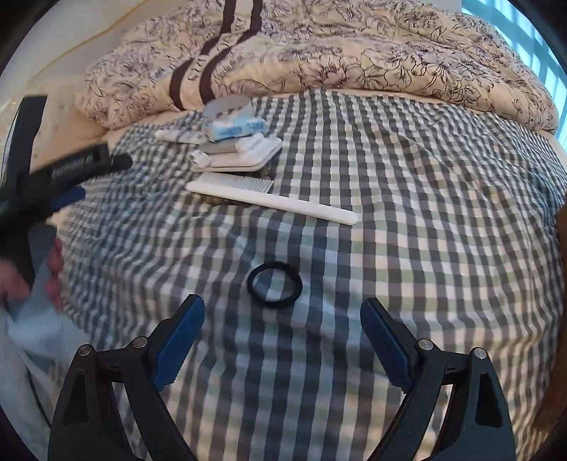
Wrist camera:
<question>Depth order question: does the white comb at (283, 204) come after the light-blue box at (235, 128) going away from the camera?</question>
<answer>nope</answer>
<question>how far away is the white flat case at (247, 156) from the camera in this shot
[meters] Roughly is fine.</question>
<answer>0.21</answer>
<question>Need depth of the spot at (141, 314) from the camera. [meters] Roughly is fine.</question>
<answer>0.16</answer>
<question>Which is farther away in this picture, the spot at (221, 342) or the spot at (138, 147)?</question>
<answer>spot at (138, 147)</answer>
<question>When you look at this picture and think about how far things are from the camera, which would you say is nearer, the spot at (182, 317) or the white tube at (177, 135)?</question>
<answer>spot at (182, 317)</answer>
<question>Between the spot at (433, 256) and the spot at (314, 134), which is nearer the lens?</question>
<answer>spot at (433, 256)</answer>
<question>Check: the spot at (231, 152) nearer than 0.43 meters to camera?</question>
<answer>yep</answer>
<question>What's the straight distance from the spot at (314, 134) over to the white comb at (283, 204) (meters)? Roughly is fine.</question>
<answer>0.12</answer>
